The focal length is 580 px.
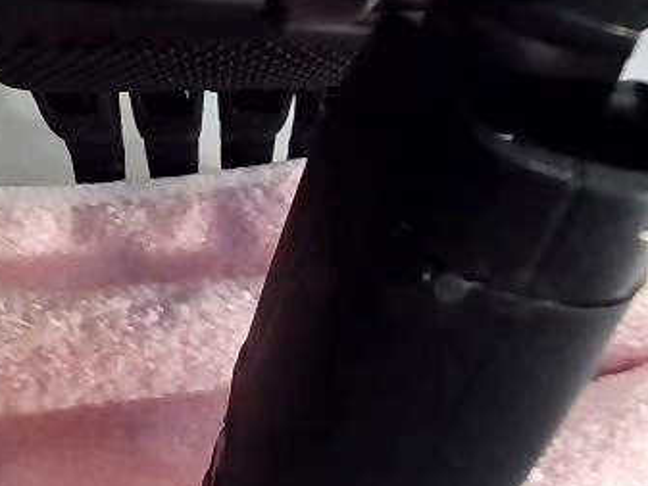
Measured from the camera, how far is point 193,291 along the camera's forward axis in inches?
5.24

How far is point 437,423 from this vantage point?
52mm

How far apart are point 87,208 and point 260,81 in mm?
75

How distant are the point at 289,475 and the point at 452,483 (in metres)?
0.016

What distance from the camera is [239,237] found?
5.59 inches

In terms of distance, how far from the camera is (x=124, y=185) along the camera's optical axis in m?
0.141

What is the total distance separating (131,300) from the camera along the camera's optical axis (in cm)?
13.1

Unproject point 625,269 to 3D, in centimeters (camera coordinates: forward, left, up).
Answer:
(4.9, -2.4, -0.2)

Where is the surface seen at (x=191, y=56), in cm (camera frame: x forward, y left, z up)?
(6.8, 1.6, 2.2)

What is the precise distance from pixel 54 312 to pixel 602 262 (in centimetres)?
11.7

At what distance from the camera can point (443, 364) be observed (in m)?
0.049

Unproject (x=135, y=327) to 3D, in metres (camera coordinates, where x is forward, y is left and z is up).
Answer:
(0.127, 0.043, -0.019)

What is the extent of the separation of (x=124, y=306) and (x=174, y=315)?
12 mm

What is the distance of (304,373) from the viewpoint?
5.5cm

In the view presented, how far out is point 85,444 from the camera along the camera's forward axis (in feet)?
0.382

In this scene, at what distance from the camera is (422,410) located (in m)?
0.051

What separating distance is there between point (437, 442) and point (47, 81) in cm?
6.6
